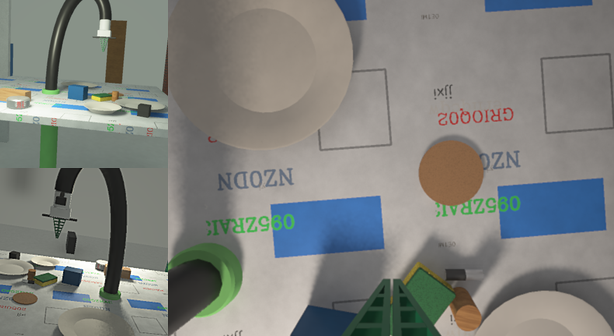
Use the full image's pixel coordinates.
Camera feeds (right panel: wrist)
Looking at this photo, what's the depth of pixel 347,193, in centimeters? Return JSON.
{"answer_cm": 34.9}
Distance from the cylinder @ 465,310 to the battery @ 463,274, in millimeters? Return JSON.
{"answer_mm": 43}
